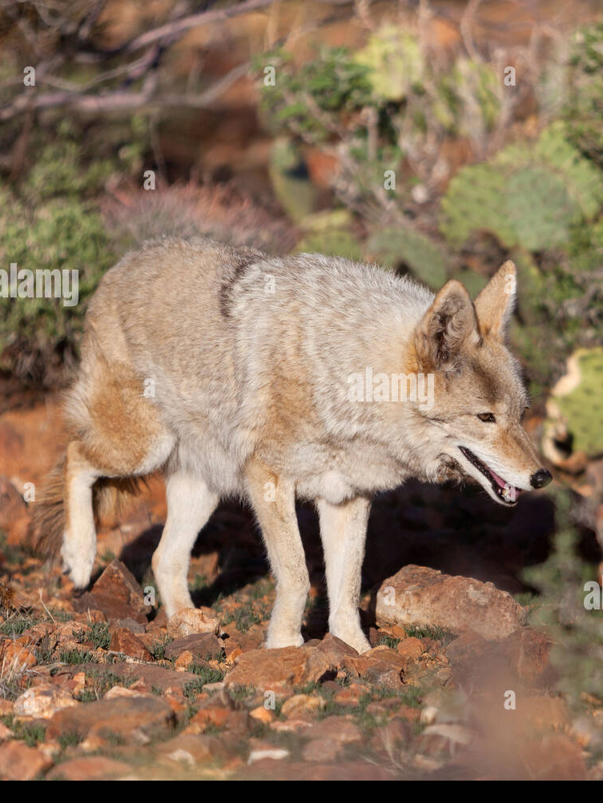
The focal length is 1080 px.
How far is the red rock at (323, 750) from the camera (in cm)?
455.1
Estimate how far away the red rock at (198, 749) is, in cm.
444.9
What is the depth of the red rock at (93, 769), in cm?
424.2
